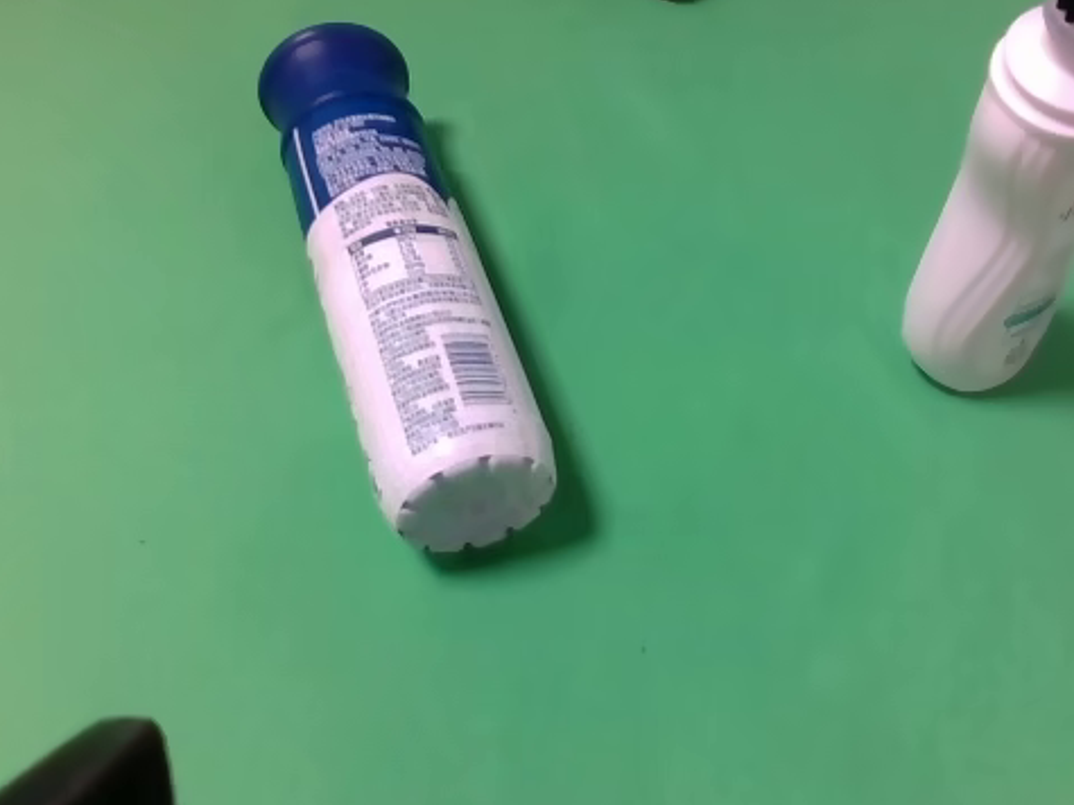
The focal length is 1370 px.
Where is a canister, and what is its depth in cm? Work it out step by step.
Pixel: (408, 299)
Opposite edges: (323, 314), (478, 256)
Size in the image = sqrt((478 - 323)^2 + (314 - 256)^2) = 165 px
True size ≈ 4.7 cm
Distance = focal length * true size / size in the image = 1370 * 4.7 / 165 = 39.0 cm
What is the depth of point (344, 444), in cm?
41.4
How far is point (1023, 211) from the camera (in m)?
0.34
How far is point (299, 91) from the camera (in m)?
0.42
